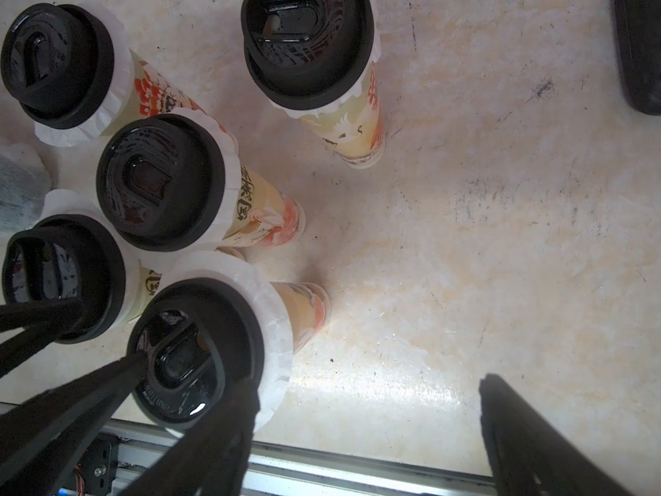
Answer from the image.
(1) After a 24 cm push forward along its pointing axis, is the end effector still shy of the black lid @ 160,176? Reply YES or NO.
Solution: NO
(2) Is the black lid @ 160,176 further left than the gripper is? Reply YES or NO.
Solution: YES
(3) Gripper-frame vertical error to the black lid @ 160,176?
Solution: up 4.4 cm
